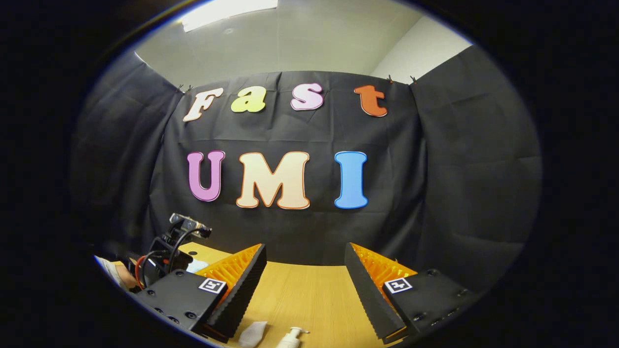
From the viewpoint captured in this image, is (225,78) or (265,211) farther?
(225,78)

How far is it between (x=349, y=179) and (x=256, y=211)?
0.524 metres

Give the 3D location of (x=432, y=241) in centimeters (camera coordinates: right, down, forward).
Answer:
(71.9, 43.1, 62.8)

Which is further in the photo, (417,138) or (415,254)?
(417,138)

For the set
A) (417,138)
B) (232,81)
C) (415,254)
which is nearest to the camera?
(415,254)

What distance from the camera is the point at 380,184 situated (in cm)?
79.8

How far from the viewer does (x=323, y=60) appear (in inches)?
80.13

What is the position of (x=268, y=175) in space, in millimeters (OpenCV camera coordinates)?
(-216, 8, 808)

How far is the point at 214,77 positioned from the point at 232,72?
44.2cm

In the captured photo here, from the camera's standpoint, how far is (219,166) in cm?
79.4

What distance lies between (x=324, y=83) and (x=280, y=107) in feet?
1.291

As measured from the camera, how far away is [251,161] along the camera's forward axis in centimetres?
82.0

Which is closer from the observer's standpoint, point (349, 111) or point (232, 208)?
point (232, 208)

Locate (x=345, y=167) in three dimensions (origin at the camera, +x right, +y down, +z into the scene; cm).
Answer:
(19.3, -4.2, 82.3)

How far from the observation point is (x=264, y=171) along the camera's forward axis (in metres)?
0.811

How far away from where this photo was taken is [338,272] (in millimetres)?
631

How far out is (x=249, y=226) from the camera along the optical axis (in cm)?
76.4

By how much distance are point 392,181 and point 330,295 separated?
0.721 metres

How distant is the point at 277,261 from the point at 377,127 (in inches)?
42.20

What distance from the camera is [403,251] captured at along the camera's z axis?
0.718 m

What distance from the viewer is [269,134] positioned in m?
0.871

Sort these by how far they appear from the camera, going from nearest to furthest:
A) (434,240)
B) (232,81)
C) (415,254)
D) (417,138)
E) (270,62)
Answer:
(434,240) < (415,254) < (417,138) < (232,81) < (270,62)

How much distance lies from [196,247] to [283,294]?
0.668 meters
